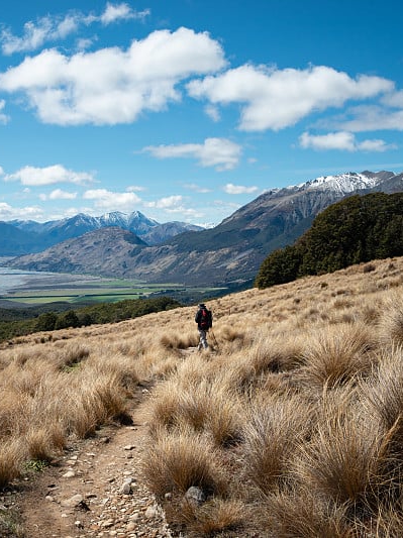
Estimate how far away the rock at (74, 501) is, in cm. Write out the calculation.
Endpoints: (60, 503), (87, 504)
Actual size ≈ 31.7 cm
Apparent size = sqrt((87 - 60)^2 + (504 - 503)^2) = 27 px
Focal length ≈ 370 px
Depth = focal length * actual size / apparent size = 370 * 31.7 / 27 = 434.4 cm
